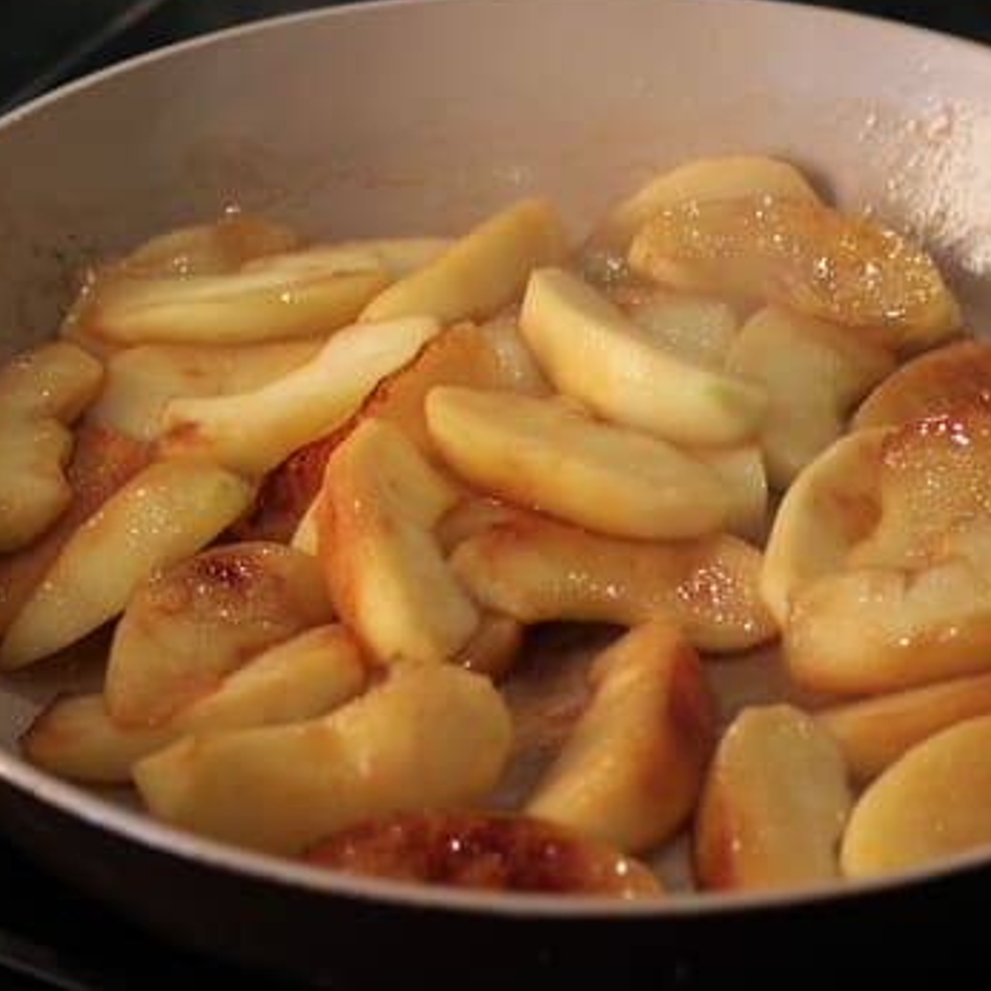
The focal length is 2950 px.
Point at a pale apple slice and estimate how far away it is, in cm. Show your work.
Pixel: (336, 763)
Opposite edges: (147, 809), (511, 723)
Span in pixels = sqrt((511 - 147)^2 + (809 - 723)^2) = 374 px
Actual span: about 6.6 cm
Depth = focal length * actual span / span in pixels = 2950 * 6.6 / 374 = 52.1 cm
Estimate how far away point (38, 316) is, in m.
0.686
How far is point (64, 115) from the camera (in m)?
0.693
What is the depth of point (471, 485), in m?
0.609
